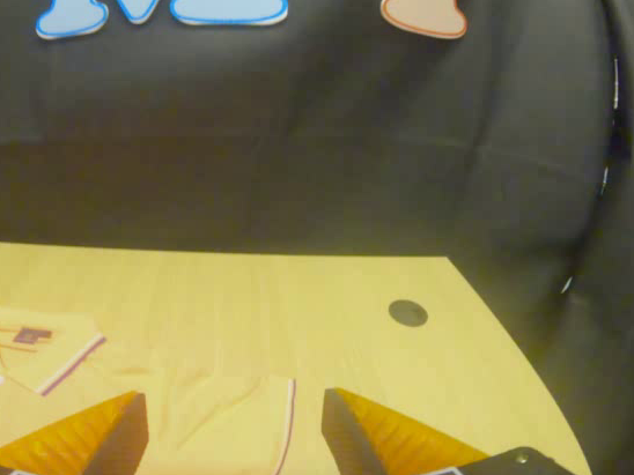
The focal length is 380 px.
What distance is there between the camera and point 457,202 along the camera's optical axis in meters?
0.595

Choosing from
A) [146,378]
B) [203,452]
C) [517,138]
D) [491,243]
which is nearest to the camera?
[203,452]

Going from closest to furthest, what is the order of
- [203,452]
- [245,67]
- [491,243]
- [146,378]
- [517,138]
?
1. [203,452]
2. [146,378]
3. [245,67]
4. [517,138]
5. [491,243]

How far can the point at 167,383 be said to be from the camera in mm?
303

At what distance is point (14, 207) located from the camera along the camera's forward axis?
0.433 meters

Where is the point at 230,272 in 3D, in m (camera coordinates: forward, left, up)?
(0.495, 0.117, -0.054)

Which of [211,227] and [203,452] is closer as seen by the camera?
[203,452]

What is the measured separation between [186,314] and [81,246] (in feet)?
0.836

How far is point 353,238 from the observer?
59.5 cm

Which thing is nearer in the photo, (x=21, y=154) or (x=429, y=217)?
(x=21, y=154)

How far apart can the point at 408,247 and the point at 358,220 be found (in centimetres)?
11.6

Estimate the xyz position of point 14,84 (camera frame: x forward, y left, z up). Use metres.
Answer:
(0.346, 0.406, 0.253)

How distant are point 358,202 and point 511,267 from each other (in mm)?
321

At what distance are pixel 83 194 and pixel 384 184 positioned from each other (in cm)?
45.1

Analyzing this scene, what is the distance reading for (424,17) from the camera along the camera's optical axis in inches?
17.35

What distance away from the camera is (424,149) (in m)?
0.540

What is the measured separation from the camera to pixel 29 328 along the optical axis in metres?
0.304

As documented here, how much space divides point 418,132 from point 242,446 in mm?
504

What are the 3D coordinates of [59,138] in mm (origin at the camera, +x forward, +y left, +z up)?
(402, 346, 161)

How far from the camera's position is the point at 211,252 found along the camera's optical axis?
1.819 feet

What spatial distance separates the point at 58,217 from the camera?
0.463 m

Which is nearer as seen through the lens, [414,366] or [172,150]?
[414,366]

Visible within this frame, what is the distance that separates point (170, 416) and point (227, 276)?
0.247 meters
